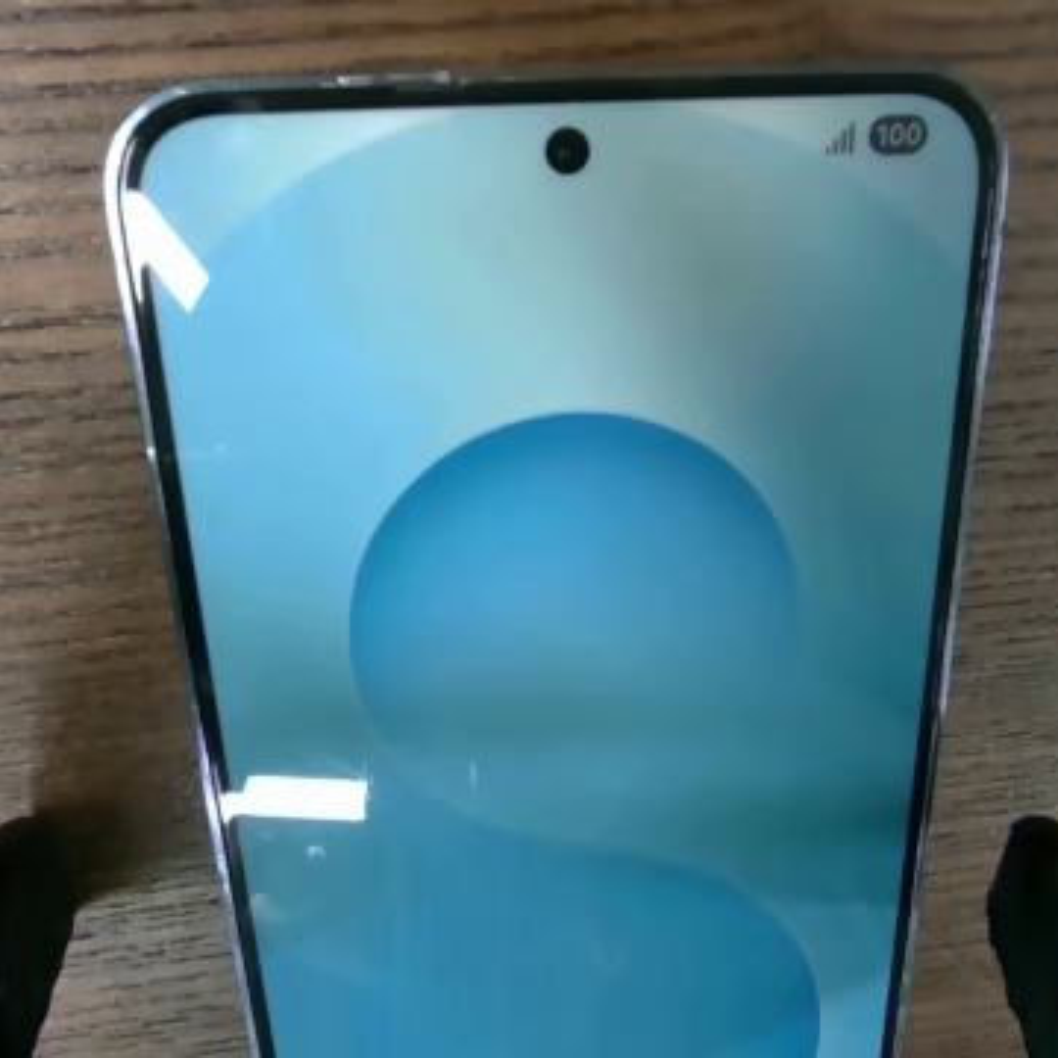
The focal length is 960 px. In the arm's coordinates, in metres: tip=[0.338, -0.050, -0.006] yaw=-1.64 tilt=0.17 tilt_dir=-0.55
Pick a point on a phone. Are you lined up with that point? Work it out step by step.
Phone: pixel (559, 321)
Spot straight below the gripper: (529, 850)
Offset right in the image ≈ 0.002 m
Offset up in the image ≈ 0.053 m
Image right, in the arm's axes = (cos(yaw), sin(yaw)) = (cos(-1.64), sin(-1.64)) = (-0.069, -0.998)
Image up, in the arm's axes = (-sin(yaw), cos(yaw)) = (0.998, -0.069)
Move = offset right × image right + offset up × image up = 0.002 × (-0.069, -0.998) + 0.053 × (0.998, -0.069) = (0.053, -0.006) m
New position = tip + move = (0.338, -0.050) + (0.053, -0.006) = (0.391, -0.056) m
Distance to move = √(0.053² + (-0.006)²) = 0.053 m
Lined up (within 0.02 m)? 0.053 ≥ 0.02, so no
